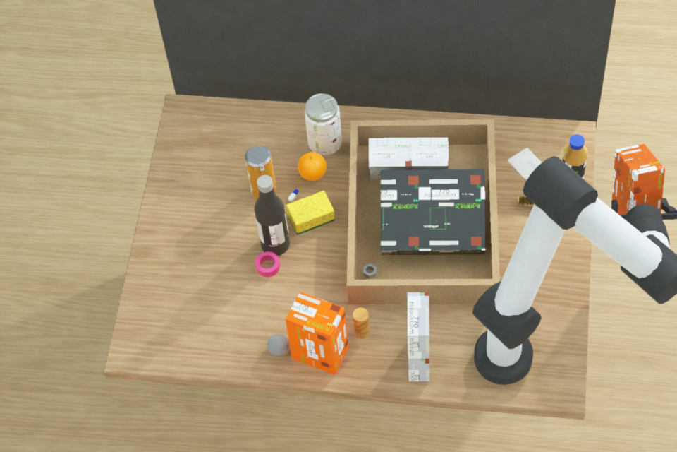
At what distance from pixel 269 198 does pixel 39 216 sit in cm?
134.2

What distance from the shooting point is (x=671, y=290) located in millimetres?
2695

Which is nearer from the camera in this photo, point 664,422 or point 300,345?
point 300,345

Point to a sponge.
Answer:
(310, 212)

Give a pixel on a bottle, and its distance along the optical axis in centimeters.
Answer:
(576, 155), 306.4 centimeters

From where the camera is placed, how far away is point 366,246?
10.182 ft

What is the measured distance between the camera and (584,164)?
3.101 m

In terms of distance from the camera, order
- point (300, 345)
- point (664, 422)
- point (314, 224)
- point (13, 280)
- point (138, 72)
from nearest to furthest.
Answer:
point (300, 345), point (314, 224), point (664, 422), point (13, 280), point (138, 72)

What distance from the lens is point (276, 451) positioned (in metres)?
3.703

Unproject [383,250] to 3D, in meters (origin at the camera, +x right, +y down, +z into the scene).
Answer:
(0.091, 0.049, 3.026)

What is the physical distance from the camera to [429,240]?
3.024m

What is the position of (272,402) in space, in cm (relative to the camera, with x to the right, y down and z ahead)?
(-16.5, 43.9, 377.5)

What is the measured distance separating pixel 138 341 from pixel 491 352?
0.705m

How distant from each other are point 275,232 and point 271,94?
520 mm

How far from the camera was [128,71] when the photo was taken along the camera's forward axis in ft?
14.298

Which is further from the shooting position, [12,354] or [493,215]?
[12,354]

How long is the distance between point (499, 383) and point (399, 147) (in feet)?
1.745

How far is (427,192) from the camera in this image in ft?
9.971

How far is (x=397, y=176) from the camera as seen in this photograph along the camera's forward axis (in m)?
3.048
